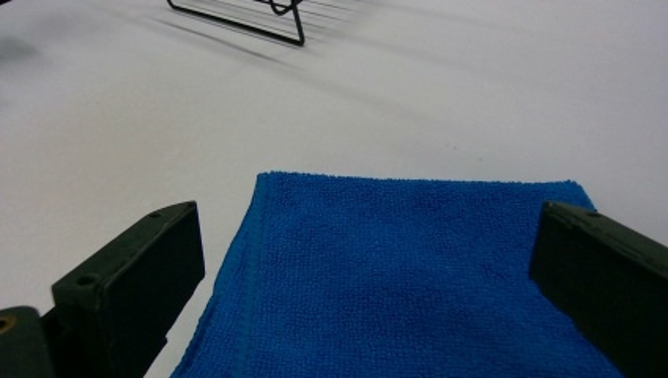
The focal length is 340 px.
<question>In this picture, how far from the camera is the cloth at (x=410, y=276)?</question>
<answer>Close to 148 millimeters.</answer>
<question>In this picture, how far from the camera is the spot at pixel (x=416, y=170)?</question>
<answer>Close to 189 millimeters.</answer>
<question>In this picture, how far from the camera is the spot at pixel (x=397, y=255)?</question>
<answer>Close to 154 millimeters.</answer>
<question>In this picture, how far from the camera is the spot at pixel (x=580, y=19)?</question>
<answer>Close to 255 millimeters.</answer>
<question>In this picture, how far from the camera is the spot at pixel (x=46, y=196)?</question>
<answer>Close to 219 millimeters.</answer>
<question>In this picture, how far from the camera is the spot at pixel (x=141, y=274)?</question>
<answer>Close to 67 millimeters.</answer>
